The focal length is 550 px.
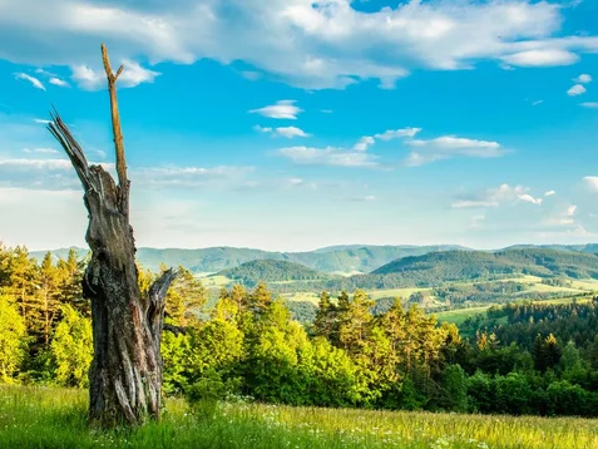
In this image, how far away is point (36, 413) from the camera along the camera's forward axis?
9.90 metres

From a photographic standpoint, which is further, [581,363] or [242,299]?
[581,363]

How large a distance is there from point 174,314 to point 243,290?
12200mm

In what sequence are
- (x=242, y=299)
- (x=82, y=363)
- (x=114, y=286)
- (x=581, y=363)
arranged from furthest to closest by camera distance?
(x=581, y=363)
(x=242, y=299)
(x=82, y=363)
(x=114, y=286)

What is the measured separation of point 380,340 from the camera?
206 feet

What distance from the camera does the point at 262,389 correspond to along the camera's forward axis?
52.7m

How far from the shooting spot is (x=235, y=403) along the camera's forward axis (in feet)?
39.5

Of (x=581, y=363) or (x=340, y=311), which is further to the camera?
(x=581, y=363)

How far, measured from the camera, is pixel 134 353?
909 centimetres

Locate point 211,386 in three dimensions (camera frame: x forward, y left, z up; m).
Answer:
(9.76, 1.54, -2.86)

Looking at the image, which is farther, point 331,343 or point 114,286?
point 331,343

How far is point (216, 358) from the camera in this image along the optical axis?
52.7m

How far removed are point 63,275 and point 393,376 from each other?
122 feet

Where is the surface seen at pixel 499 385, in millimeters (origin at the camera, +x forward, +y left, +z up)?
(67751, -24835, -19953)

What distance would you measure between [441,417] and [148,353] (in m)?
9.43

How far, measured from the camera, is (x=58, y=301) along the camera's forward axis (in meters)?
54.8

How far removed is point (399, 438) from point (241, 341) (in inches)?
1853

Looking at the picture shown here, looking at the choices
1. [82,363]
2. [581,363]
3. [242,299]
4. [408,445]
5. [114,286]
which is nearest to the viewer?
[408,445]

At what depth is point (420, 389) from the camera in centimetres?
6677

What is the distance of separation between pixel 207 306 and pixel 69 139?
55.1 m

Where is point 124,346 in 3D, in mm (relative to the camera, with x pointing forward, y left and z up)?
(8978, 2800, -1971)

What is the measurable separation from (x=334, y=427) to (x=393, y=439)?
1.61m

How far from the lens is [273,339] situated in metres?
53.9
